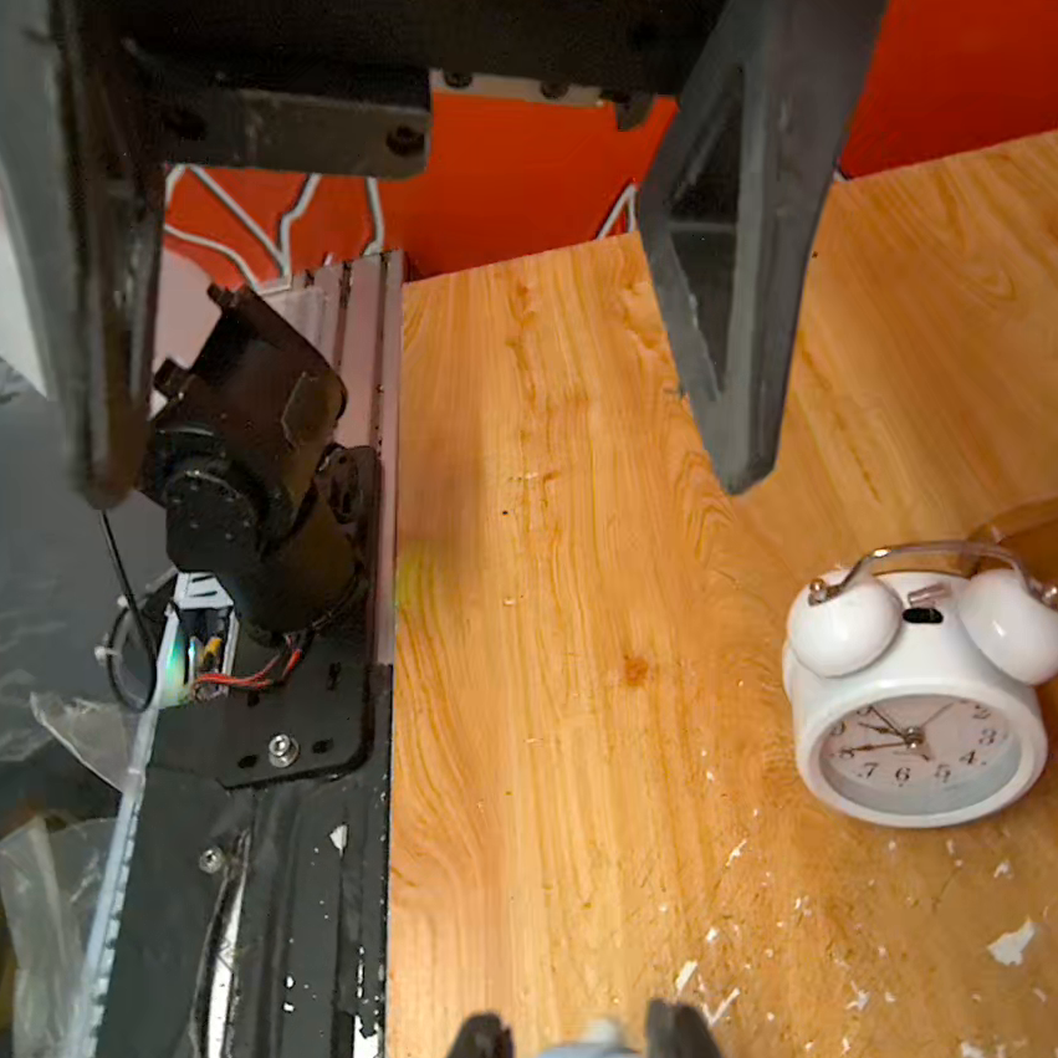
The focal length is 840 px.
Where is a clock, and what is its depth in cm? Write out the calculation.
Position in the image: (921, 653)
Endpoints: (926, 543), (926, 826)
Size in the image = 826 - 543 = 283 px
Physical size: about 9.9 cm
Distance from the camera = focal length * physical size / size in the image = 840 * 9.9 / 283 = 29.4 cm
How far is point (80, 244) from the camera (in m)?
0.106
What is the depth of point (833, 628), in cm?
26.5
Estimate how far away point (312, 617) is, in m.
0.414
